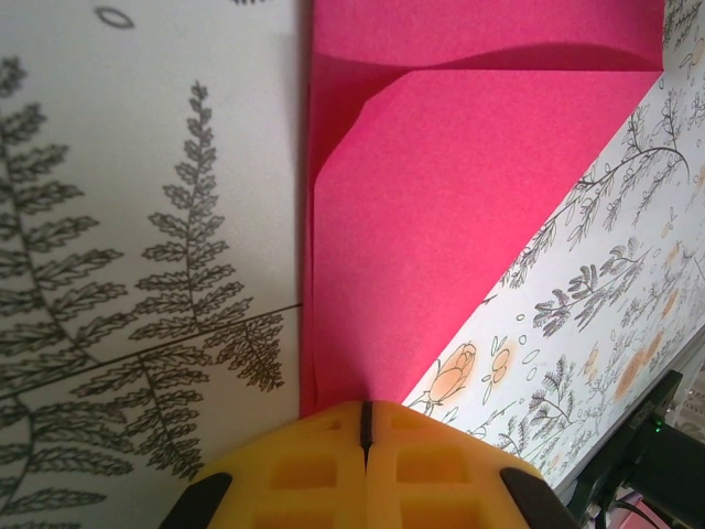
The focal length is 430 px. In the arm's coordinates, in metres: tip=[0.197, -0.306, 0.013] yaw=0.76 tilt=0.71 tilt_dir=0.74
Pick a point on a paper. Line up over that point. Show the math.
Paper: at (440, 220)
Spot straight below the gripper: (358, 416)
Offset right in the picture ≈ 0.019 m
Offset up in the picture ≈ 0.042 m
Picture right, in the arm's axes = (cos(yaw), sin(yaw)) = (cos(0.76), sin(0.76)) = (0.725, 0.689)
Picture up, in the arm's axes = (-sin(yaw), cos(yaw)) = (-0.689, 0.725)
Move = offset right × picture right + offset up × picture up = 0.019 × (0.725, 0.689) + 0.042 × (-0.689, 0.725) = (-0.015, 0.044) m
Goal = tip + move = (0.197, -0.306) + (-0.015, 0.044) = (0.182, -0.262) m
Length of the move = √((-0.015)² + 0.044²) = 0.046 m
Already lined up (within 0.02 m)? 0.046 ≥ 0.02, so no
